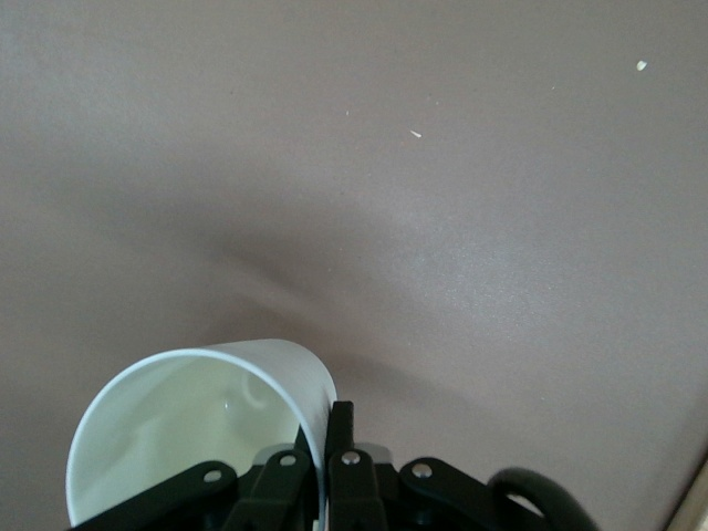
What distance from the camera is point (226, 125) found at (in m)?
0.235

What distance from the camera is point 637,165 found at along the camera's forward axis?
0.755ft

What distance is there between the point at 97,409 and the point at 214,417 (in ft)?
0.216

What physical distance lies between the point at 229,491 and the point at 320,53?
0.699 ft

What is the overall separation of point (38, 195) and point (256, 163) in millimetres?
125

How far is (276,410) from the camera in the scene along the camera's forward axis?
216 millimetres

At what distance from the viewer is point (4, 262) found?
24.1cm

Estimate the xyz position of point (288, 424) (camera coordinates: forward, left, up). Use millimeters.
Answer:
(214, 34, -79)

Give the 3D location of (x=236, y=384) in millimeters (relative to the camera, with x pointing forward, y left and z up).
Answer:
(217, 61, -59)

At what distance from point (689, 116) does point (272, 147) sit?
22.6cm

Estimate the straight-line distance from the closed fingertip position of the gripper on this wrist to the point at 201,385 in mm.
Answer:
72

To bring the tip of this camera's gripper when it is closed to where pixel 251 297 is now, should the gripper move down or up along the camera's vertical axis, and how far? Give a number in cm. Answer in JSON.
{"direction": "up", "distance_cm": 4.3}

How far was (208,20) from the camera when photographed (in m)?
0.232

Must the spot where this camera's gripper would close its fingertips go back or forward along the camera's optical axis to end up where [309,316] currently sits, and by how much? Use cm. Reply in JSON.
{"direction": "forward", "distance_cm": 7.4}

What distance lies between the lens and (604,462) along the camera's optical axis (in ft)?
0.780

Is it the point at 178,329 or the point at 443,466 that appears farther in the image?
the point at 178,329

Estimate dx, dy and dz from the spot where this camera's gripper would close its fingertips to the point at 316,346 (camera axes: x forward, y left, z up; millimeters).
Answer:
(75, 11, 15)

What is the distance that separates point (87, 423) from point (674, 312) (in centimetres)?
28.1

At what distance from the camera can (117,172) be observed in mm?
237

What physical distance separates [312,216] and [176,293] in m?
0.088

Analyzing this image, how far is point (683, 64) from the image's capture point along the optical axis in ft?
0.744

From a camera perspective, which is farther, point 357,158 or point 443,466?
point 357,158

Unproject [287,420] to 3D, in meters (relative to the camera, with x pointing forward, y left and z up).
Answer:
(0.214, 0.035, -0.077)

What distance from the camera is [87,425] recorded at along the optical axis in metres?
0.143
